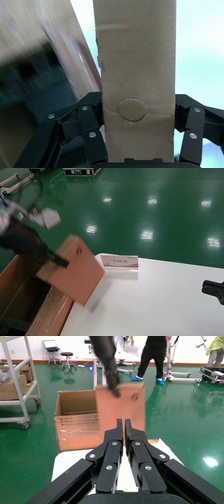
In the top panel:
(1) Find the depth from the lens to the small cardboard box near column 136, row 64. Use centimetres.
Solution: about 11.4 cm
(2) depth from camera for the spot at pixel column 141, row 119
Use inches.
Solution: about 4.9 in
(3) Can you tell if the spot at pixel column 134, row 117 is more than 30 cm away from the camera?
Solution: no
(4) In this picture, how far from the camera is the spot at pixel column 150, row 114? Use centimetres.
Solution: about 12.1 cm
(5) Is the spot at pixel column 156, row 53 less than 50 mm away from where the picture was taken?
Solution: no
